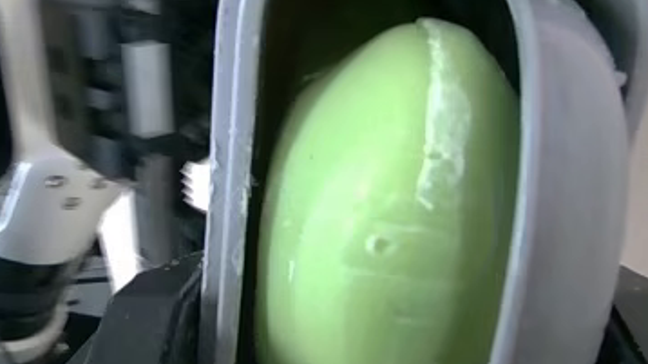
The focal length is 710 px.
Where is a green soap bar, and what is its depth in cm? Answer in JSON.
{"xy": [386, 230], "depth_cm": 5.8}
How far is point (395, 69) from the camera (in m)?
0.064
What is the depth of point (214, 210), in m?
0.068
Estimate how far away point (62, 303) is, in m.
0.299
